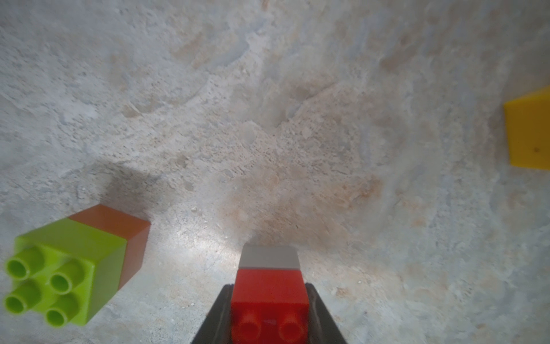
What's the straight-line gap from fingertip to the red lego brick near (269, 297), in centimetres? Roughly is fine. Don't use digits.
two centimetres
